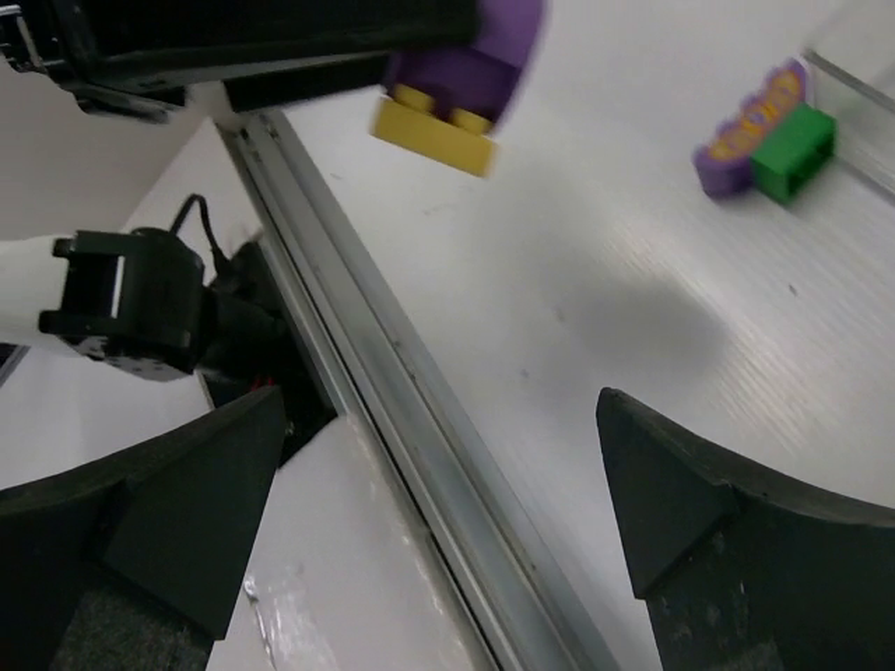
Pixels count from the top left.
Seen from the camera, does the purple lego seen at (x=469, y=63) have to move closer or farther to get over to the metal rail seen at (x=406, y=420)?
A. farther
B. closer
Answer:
A
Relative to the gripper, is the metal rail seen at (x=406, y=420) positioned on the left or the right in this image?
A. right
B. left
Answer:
B
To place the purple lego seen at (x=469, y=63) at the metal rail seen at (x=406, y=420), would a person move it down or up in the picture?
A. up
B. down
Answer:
B
